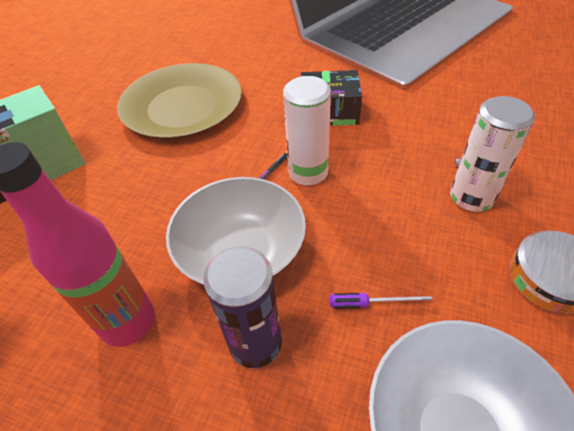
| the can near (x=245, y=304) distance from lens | 31.2 centimeters. |
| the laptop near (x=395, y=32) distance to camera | 78.1 centimeters. |
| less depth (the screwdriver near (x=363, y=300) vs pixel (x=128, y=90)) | The screwdriver near (x=363, y=300). |
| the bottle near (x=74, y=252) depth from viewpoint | 32.3 centimeters. |
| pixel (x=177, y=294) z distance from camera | 46.8 centimeters. |
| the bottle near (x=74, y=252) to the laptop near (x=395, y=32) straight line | 68.5 centimeters. |
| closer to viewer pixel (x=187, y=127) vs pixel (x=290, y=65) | Pixel (x=187, y=127). |
